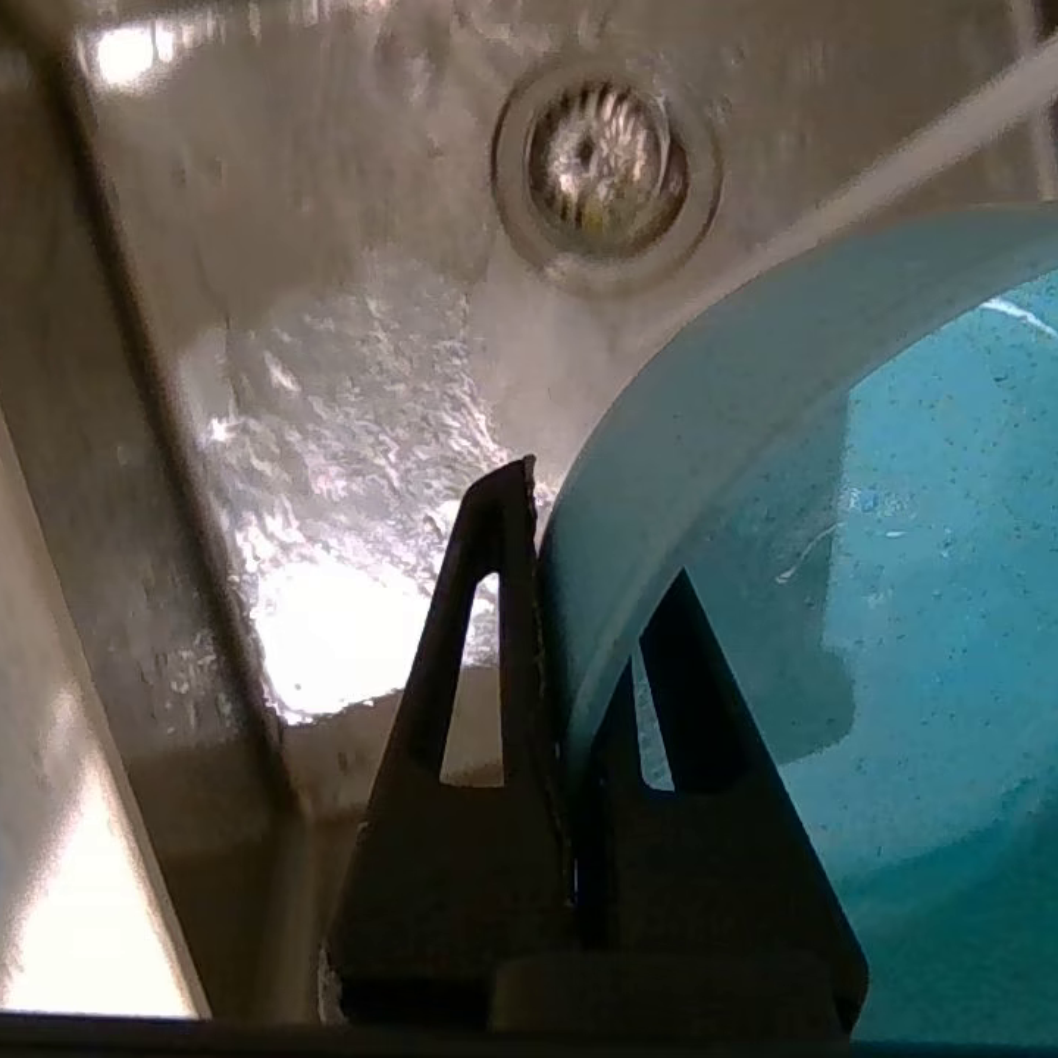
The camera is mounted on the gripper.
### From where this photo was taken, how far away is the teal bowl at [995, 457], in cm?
approximately 14 cm

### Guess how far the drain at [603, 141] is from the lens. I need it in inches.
approximately 18 in

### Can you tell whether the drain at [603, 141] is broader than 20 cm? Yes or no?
no

